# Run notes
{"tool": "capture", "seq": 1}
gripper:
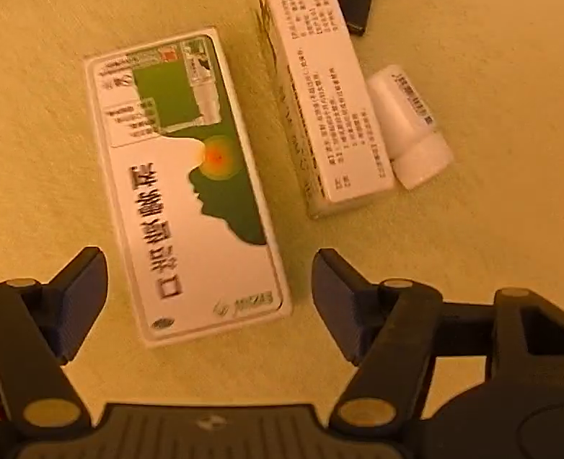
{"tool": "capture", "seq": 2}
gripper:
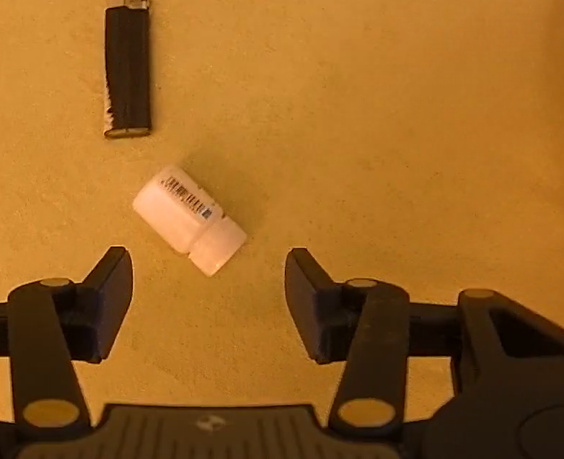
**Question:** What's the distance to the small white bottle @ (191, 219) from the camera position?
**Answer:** roughly 24.9 centimeters

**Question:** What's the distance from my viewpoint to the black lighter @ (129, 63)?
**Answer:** roughly 26.4 centimeters

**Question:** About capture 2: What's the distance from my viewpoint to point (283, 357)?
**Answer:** roughly 26.2 centimeters

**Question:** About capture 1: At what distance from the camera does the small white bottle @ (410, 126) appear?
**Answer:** roughly 20.5 centimeters

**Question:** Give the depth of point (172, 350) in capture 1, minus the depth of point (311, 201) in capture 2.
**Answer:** -6.8 centimeters

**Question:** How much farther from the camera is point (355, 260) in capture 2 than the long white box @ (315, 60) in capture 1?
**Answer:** 9.2 centimeters

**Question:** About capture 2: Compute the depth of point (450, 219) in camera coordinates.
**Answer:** roughly 28.5 centimeters

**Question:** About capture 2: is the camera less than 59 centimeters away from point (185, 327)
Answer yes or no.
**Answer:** yes

